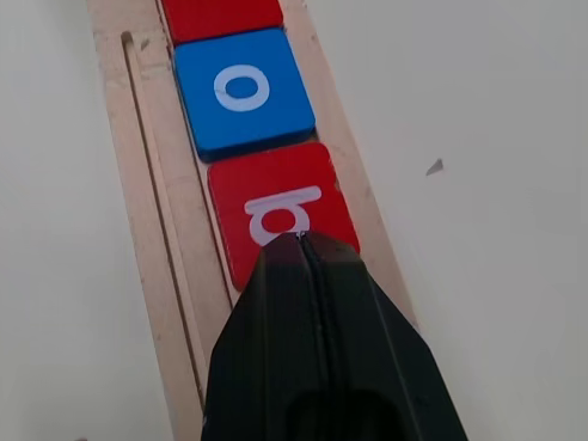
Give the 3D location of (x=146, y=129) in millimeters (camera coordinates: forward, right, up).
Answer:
(115, -37, 23)

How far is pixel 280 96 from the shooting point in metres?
0.12

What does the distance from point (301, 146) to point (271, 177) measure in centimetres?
1.2

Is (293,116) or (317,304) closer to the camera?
(317,304)

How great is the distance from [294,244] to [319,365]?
0.090 ft

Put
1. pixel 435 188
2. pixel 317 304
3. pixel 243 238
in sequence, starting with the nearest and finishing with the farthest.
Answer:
pixel 317 304
pixel 243 238
pixel 435 188

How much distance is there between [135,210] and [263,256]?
4.4 centimetres

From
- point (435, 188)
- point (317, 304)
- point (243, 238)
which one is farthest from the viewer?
point (435, 188)

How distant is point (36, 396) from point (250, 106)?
0.298 feet

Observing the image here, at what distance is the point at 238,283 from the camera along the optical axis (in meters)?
0.10

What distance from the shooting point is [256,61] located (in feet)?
0.39

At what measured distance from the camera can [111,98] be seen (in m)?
0.12

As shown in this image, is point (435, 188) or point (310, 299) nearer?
point (310, 299)

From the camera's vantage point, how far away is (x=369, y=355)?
6.4cm

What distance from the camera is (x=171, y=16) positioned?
0.392ft

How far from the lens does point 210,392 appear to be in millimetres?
62

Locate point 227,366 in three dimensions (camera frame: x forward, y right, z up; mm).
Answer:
(65, -9, -20)

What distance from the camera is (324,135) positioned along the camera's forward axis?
0.12m

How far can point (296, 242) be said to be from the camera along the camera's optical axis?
0.09m

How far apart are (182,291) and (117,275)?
0.110 feet

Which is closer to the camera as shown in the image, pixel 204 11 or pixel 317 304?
pixel 317 304

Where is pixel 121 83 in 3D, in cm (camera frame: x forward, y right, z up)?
(11.8, -4.5, 3.6)

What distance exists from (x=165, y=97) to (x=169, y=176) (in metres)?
0.02
